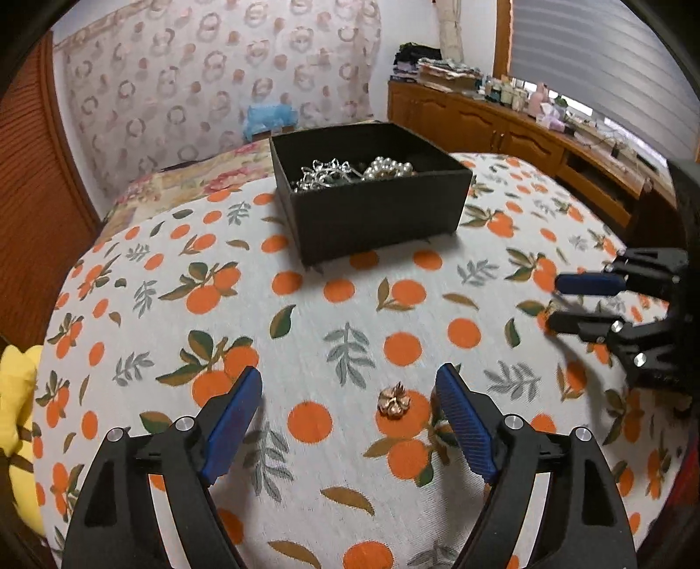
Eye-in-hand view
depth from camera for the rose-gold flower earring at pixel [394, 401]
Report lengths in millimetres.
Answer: 119
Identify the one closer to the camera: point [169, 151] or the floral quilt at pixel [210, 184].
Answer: floral quilt at pixel [210, 184]
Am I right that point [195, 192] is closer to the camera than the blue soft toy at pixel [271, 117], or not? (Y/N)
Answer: Y.
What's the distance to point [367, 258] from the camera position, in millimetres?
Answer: 184
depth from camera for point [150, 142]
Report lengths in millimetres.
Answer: 1254
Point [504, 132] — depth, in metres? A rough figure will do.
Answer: 1.04
